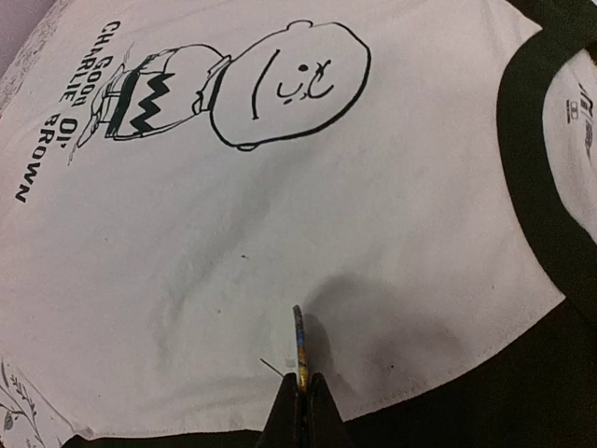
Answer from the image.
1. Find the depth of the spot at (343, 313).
11.9 cm
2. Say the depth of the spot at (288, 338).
12.2 cm
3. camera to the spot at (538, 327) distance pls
9.5 cm
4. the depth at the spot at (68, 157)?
20.2 cm
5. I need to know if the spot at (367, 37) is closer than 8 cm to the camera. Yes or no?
No
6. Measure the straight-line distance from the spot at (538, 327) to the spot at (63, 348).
25.4 cm
